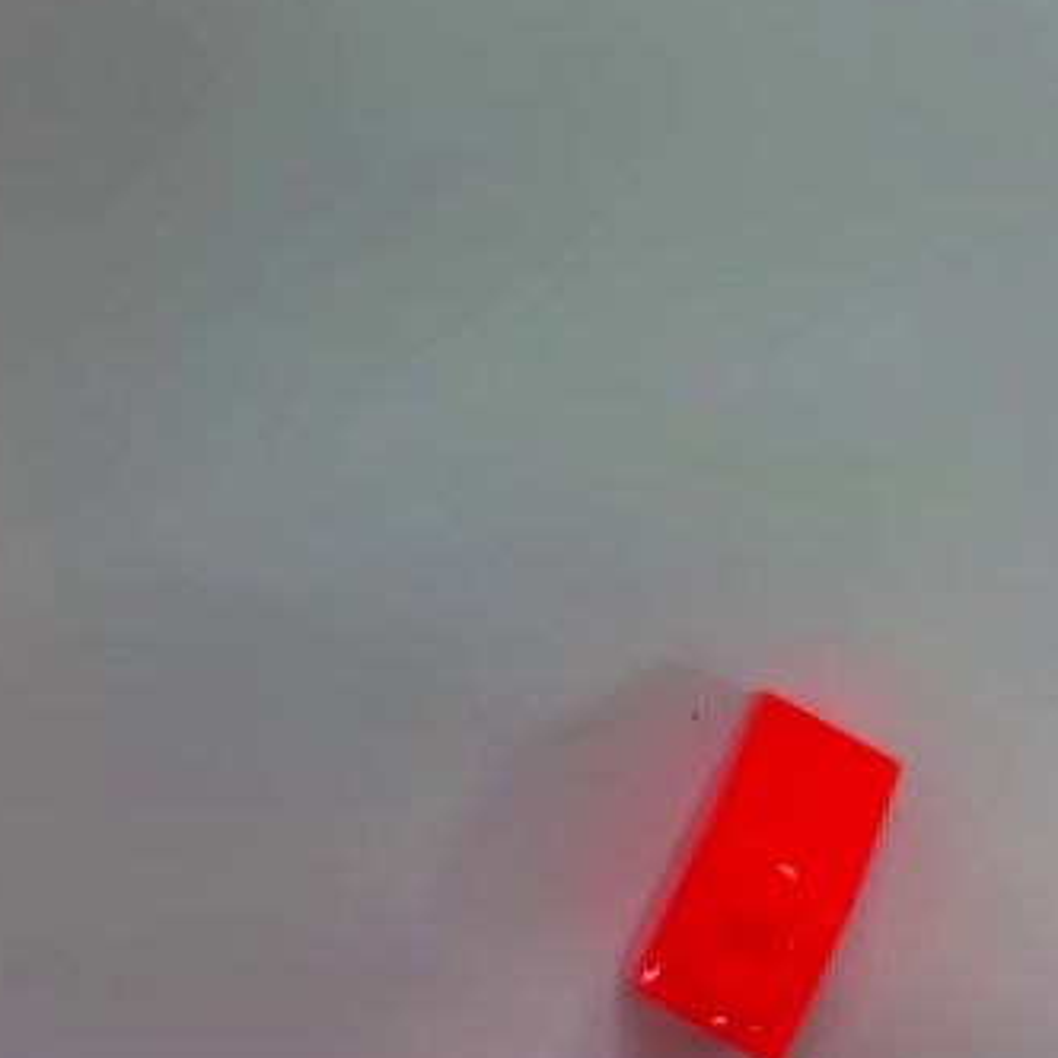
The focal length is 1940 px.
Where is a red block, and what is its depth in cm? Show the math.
Pixel: (769, 868)
Edge pixels: (687, 841), (849, 916)
Size in the image = sqrt((849 - 687)**2 + (916 - 841)**2) = 179 px
Real size ~ 1.6 cm
Distance = focal length * real size / size in the image = 1940 * 1.6 / 179 = 17.3 cm
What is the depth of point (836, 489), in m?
0.205
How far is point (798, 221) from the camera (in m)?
0.211
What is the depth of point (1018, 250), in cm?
21.0
